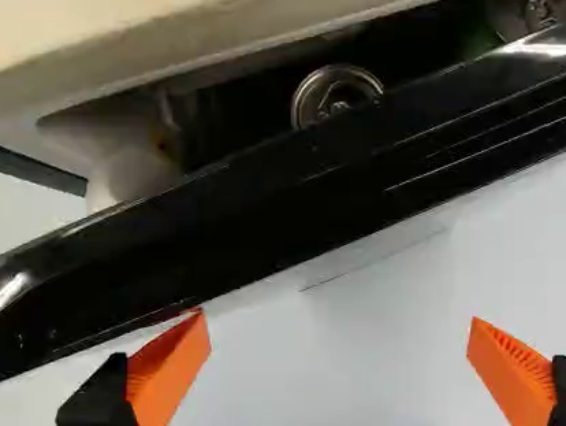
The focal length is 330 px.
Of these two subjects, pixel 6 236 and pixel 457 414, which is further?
pixel 6 236

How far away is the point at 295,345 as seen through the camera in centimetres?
84.2

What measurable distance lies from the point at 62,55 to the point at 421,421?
3.120 ft

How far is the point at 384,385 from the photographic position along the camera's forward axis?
77.9 centimetres

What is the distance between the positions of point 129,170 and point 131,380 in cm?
14.5

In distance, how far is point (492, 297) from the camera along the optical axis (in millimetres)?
772

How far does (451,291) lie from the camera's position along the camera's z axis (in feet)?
2.615

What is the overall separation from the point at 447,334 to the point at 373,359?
20.8 cm

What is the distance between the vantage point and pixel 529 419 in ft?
0.329

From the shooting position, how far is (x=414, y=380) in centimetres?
76.7

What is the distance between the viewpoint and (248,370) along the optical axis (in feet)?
2.796

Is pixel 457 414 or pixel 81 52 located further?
pixel 457 414

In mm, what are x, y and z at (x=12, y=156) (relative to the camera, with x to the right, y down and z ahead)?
(-130, -26, 189)

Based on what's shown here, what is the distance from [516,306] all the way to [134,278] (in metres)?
0.931

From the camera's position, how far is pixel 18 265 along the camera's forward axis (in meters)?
0.169

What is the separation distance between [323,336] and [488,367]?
0.743 meters

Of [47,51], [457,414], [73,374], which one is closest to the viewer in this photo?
[47,51]

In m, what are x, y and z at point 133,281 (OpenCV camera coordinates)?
(-0.068, 0.033, 0.163)

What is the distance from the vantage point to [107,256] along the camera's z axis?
0.164 metres

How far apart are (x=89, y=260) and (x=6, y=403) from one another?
1.147m

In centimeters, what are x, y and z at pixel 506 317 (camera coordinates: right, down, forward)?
(59.2, 27.3, 75.7)

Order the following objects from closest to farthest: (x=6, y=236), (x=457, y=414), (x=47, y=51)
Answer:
1. (x=47, y=51)
2. (x=457, y=414)
3. (x=6, y=236)

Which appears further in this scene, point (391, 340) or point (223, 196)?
point (391, 340)
